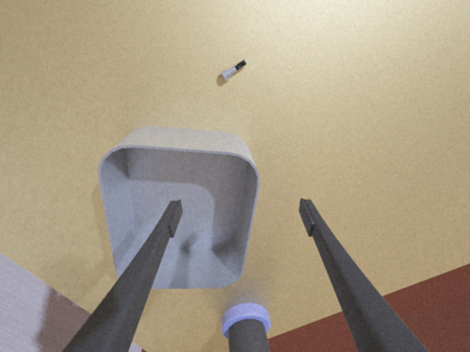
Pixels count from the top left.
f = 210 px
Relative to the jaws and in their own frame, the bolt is 7 millimetres left, 74 millimetres up and 117 millimetres forward.
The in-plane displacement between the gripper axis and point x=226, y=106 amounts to 14 millimetres left and 39 millimetres up.
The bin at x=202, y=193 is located 137 millimetres from the end effector's fingertips.
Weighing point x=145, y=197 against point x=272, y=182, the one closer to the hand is point x=272, y=182.
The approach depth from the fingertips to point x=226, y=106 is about 122 millimetres.
